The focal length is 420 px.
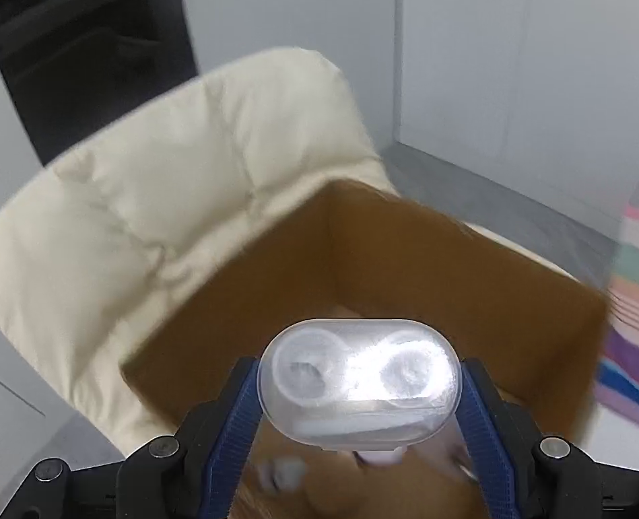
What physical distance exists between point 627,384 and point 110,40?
0.958 meters

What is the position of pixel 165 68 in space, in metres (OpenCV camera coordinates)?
(-0.314, -0.378, 0.730)

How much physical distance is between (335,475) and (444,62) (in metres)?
1.215

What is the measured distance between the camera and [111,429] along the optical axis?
35.8cm

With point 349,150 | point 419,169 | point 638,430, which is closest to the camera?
point 638,430

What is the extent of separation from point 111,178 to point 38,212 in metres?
0.088

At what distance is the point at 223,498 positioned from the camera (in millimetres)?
75

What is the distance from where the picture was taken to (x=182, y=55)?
74.1 centimetres

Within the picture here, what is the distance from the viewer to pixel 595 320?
0.300m

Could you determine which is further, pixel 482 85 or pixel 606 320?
pixel 482 85

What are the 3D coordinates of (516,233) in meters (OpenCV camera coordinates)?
(0.600, -0.082, 1.165)

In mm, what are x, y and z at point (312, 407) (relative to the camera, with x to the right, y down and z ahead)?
(-2, 36, 97)

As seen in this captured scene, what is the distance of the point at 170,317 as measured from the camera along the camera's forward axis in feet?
1.005

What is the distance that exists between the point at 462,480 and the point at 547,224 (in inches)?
41.12

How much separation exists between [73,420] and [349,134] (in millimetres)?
1001

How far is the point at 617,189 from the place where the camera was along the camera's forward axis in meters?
0.994

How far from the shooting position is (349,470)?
0.408 meters

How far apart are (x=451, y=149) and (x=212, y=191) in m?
1.131

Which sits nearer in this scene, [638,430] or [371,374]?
[371,374]

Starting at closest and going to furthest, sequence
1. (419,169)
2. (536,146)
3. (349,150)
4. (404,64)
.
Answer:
(349,150)
(536,146)
(404,64)
(419,169)

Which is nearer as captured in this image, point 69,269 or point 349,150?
point 69,269

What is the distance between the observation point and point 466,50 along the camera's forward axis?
1088mm

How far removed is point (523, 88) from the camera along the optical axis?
3.412 feet
